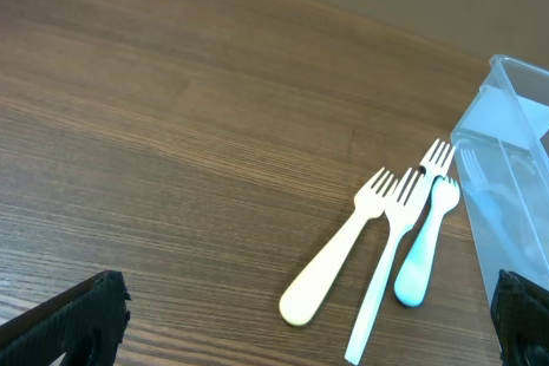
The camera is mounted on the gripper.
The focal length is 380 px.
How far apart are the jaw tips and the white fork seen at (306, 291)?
~15.6 centimeters.
